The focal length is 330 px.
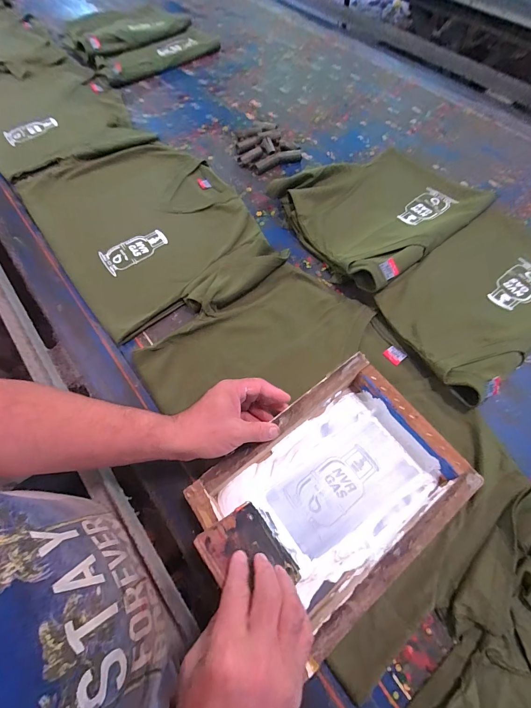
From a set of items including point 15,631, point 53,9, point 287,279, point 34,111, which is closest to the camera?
point 15,631

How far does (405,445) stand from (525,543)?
0.163 metres

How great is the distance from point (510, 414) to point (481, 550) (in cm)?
19.9

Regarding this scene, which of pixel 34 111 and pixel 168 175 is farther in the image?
pixel 34 111

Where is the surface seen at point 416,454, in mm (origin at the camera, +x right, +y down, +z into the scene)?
(208, 139, 450)

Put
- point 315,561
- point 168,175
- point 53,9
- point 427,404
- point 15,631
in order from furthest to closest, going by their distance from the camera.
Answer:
point 53,9 → point 168,175 → point 427,404 → point 315,561 → point 15,631

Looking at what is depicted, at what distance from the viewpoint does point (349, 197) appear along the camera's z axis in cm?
66.4

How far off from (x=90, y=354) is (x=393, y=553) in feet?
1.722

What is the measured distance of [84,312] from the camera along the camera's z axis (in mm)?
580

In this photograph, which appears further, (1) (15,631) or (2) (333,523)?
(2) (333,523)

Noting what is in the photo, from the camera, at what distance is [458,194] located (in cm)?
68.4

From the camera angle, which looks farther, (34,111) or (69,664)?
(34,111)

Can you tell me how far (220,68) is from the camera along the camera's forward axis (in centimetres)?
93.1

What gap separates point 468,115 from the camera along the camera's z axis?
0.814 metres

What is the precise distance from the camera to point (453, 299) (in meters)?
0.558

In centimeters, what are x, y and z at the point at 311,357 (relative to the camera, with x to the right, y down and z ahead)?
(7.2, 0.6, 51.7)

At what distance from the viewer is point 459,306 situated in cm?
55.3

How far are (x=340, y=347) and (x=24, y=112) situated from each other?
1.090 meters

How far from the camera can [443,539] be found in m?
0.402

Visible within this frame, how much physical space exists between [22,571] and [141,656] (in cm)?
14.6

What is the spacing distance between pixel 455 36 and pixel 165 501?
6.232 feet

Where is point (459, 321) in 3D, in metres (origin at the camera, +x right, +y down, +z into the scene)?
(0.321, -0.054, 0.540)

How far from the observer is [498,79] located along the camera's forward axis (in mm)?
882
